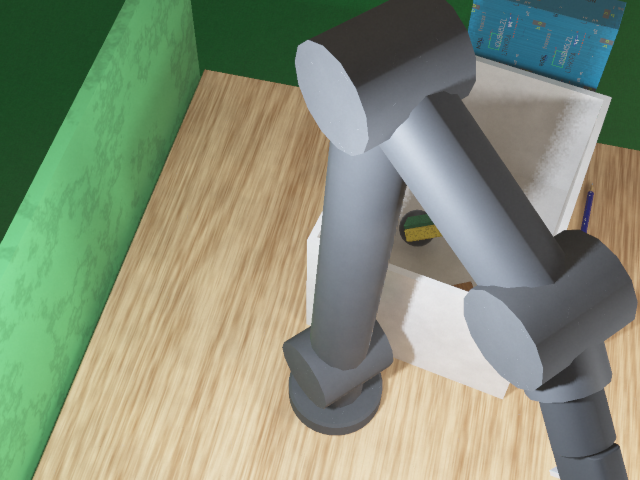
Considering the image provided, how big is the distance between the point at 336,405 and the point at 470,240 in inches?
22.33

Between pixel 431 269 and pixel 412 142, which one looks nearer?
pixel 412 142

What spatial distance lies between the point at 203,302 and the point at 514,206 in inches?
29.09

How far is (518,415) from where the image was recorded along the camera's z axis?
1319mm

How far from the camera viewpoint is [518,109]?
1436 mm

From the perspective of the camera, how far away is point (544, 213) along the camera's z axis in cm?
150.9

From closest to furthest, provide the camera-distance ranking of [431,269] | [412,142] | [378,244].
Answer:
[412,142] < [378,244] < [431,269]

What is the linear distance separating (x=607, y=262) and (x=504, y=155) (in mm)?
763

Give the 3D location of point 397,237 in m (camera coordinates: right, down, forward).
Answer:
(0.120, -0.004, 1.479)

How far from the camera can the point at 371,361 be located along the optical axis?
1202 millimetres

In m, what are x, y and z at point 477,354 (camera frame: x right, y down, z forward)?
(0.209, 0.152, 1.263)

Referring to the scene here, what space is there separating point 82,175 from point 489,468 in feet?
2.191

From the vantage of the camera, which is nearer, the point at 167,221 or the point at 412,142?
the point at 412,142

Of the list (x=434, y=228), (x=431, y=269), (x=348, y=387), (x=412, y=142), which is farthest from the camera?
(x=431, y=269)

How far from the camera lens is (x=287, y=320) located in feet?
4.583

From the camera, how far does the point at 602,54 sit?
1.327m

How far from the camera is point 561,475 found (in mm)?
854

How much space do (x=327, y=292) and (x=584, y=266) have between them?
32.6cm

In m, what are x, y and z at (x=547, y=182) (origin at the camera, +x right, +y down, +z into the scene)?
(0.368, -0.093, 1.537)

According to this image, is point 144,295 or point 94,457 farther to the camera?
point 144,295

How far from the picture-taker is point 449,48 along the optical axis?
2.389 ft

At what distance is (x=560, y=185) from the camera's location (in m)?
1.530

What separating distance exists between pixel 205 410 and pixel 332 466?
19.2 centimetres
